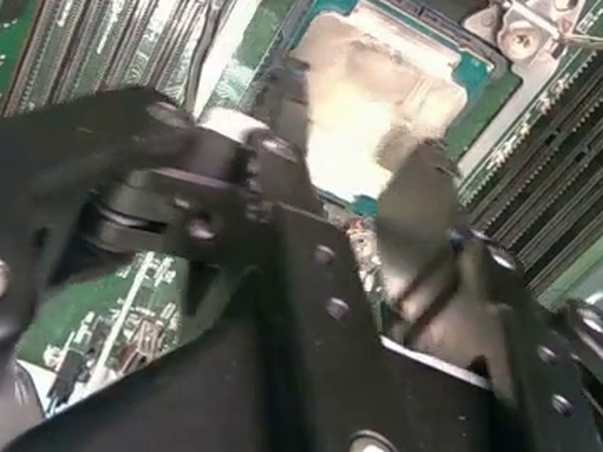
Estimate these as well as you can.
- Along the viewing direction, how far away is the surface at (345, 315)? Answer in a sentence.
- The surface at (345, 315) sits 8 cm from the camera.
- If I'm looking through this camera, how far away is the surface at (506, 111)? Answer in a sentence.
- The estimated depth of the surface at (506, 111) from the camera is 17 cm.
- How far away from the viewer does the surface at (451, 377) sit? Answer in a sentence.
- In camera coordinates, the surface at (451, 377) has a depth of 9 cm.
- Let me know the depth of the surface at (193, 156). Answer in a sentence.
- As far as I can tell, the surface at (193, 156) is 11 cm from the camera.
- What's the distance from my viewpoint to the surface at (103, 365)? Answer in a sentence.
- The surface at (103, 365) is at a depth of 23 cm.
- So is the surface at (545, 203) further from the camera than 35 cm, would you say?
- no
